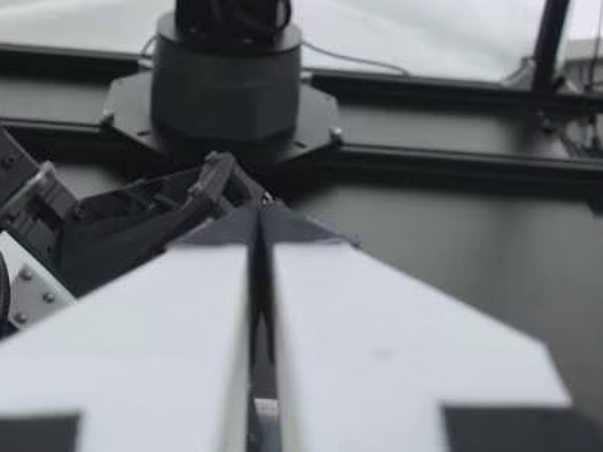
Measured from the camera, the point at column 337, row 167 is 77 cm away.
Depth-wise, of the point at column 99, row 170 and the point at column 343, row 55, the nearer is the point at column 99, row 170.
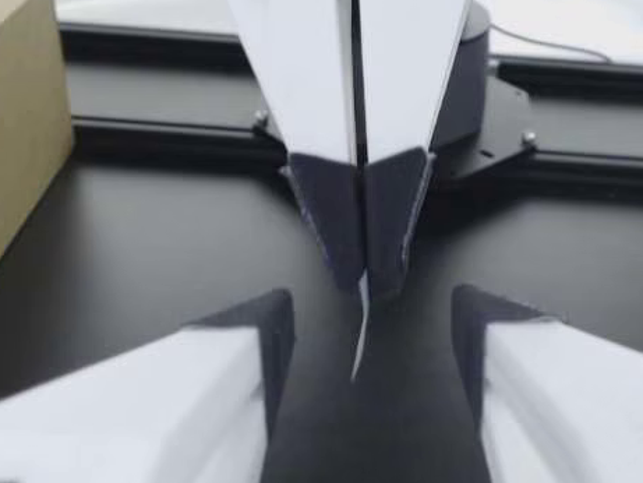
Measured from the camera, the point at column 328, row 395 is 44 cm away.
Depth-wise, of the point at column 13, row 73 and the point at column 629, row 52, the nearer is the point at column 13, row 73.
